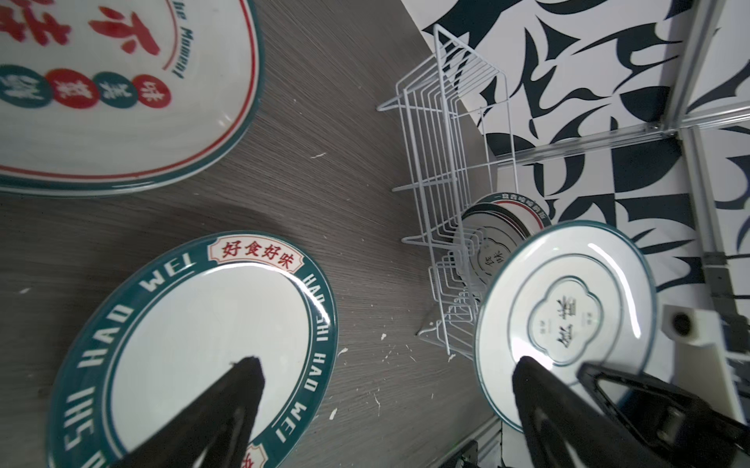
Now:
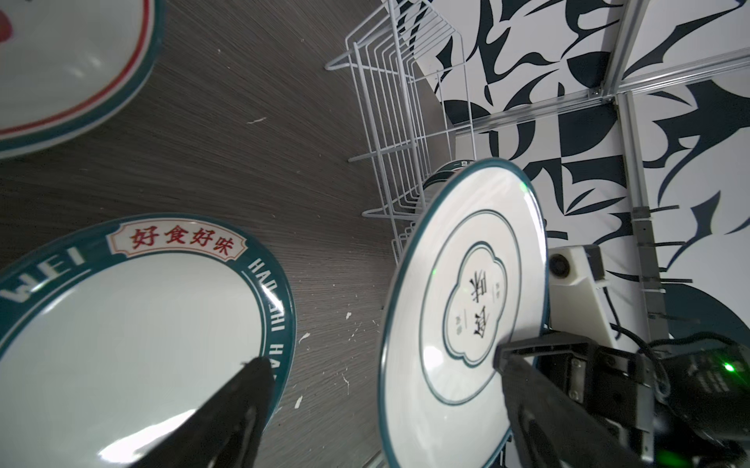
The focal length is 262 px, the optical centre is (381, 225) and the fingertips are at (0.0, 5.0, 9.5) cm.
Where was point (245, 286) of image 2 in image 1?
[298, 297]
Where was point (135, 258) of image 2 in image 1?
[223, 265]
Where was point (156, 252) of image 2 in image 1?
[237, 261]
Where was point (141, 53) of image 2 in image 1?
[247, 107]
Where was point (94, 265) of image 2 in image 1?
[196, 268]
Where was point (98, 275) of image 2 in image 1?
[198, 276]
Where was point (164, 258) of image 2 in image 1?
[242, 267]
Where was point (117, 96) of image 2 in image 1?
[229, 141]
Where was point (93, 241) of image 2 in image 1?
[199, 249]
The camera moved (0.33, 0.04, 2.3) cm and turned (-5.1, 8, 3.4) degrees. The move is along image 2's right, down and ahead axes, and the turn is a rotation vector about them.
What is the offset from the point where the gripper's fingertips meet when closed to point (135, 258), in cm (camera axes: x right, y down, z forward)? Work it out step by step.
Match in image 1: (223, 265)
Lens distortion: small
Without the rotation = (223, 265) rotated by (5.1, -8, -3.4) degrees = (173, 255)
Parallax in x = 173 - 135 = 38 px
Pixels from centre = 173 - 381 = -208 px
Depth = (focal length * move right - pixels from centre * move ahead) / parallax = (262 * 0.33 - (-208) * 2.3) / 38 = (86.46 - (-478.4)) / 38 = 564.86 / 38 = 14.9 cm
Right of the camera = (x - centre x) * depth / focal length = (135 - 381) * 14.9 / 262 = -14.0 cm
Down from the camera = (y - centre y) * depth / focal length = (258 - 225) * 14.9 / 262 = 1.9 cm
From the fingertips = (right, down, depth) - fingertips = (-14.0, 1.9, 14.9) - (0.0, 5.0, 9.5) = (-14.0, -3.1, 5.4) cm
Between the fingers? no
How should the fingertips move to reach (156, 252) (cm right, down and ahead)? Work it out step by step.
Match in image 1: (237, 261)
Lens distortion: small
Without the rotation = (237, 261) rotated by (5.1, -8, -3.4) degrees = (189, 250)
Parallax in x = 189 - 156 = 33 px
Pixels from centre = 189 - 381 = -192 px
Depth = (focal length * move right - pixels from centre * move ahead) / parallax = (262 * 0.33 - (-192) * 2.3) / 33 = (86.46 - (-441.6)) / 33 = 528.06 / 33 = 16.0 cm
Right of the camera ~ -13.8 cm
Down from the camera ~ 1.5 cm
From the fingertips = (right, down, depth) - fingertips = (-13.8, 1.5, 16.0) - (0.0, 5.0, 9.5) = (-13.8, -3.5, 6.5) cm
Between the fingers? no
